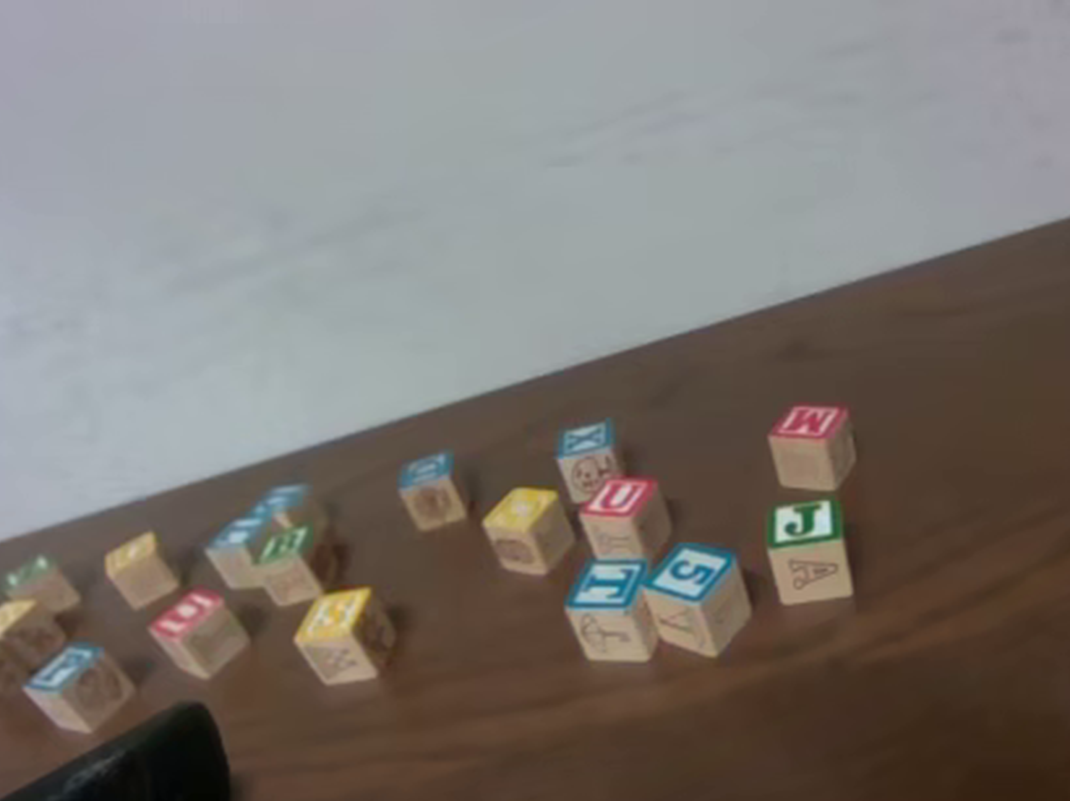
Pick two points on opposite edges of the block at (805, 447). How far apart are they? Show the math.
True span ≈ 3.8 cm
Edges: (771, 447), (852, 447)
Span in pixels = 852 - 771 = 81 px
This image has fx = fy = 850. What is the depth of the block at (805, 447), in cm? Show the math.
Distance from the camera = focal length · true span / span in pixels = 850 · 3.8 / 81 = 39.9 cm
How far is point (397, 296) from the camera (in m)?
0.593
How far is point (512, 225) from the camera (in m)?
0.574
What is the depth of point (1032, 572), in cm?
32.9
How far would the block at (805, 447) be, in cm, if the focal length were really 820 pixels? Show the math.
Distance from the camera = focal length · true span / span in pixels = 820 · 3.8 / 81 = 38.5 cm
